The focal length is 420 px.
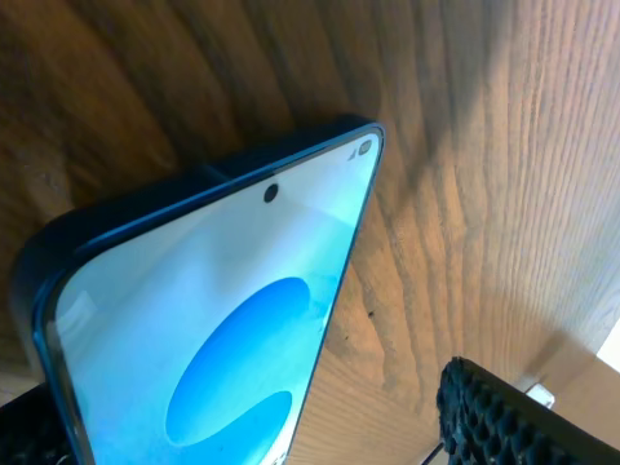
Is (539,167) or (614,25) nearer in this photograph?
(614,25)

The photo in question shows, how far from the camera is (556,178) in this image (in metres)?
0.193

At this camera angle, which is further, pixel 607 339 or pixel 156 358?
pixel 607 339

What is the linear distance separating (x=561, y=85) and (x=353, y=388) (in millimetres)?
146

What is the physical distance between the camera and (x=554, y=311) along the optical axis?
38.2 centimetres

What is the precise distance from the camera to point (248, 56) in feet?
0.232

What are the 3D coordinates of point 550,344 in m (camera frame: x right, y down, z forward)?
(0.268, 0.125, 0.489)

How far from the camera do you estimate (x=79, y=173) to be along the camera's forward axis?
6.4 cm

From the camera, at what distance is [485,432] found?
0.082 metres

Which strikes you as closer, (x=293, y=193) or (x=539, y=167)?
(x=293, y=193)

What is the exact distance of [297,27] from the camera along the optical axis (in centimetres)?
7.3

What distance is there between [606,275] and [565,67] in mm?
357

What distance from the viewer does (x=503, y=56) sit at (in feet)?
0.379

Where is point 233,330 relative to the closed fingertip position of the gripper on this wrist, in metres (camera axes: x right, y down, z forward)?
(-0.007, -0.013, -0.007)

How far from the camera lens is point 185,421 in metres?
0.090

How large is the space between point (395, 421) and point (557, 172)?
0.185 m

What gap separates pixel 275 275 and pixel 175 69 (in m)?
0.045

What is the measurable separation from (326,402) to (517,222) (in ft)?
0.388

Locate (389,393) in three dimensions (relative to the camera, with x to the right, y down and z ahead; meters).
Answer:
(0.043, 0.089, 0.236)

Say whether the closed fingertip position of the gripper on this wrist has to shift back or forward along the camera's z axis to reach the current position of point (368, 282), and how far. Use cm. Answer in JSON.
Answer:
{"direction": "forward", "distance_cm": 5.0}

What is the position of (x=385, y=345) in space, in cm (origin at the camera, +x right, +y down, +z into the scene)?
(3.3, 5.0, 19.0)

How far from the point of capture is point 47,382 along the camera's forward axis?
0.194ft

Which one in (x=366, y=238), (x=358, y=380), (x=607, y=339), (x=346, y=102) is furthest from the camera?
(x=607, y=339)

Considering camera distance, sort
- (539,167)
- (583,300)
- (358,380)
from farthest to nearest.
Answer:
(583,300) > (358,380) > (539,167)

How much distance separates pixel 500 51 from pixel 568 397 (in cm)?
108.8

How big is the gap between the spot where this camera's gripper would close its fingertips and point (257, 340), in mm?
10

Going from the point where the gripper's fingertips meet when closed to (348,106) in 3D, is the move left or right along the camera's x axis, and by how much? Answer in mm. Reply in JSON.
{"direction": "right", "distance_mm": 17}
